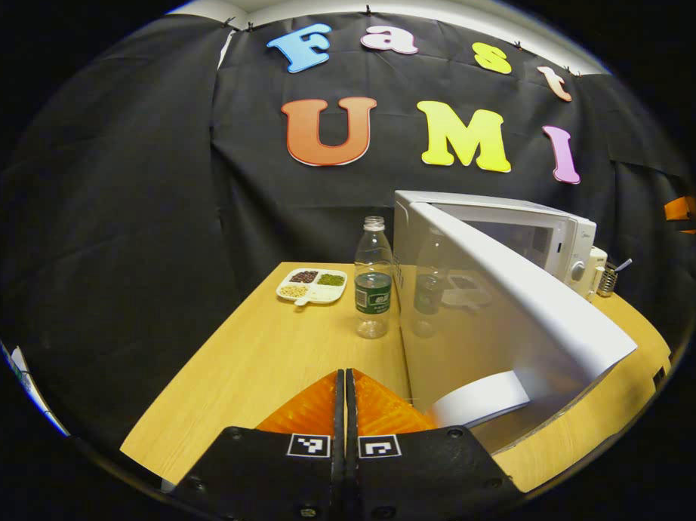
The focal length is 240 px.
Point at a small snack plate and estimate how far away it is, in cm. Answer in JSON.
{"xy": [321, 293], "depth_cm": 50.8}
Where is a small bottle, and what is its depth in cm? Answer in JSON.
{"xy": [374, 255], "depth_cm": 33.9}
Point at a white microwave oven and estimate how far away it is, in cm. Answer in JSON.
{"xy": [512, 344], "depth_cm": 8.9}
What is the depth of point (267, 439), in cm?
6.0
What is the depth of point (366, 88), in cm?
57.1
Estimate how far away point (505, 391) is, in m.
0.076
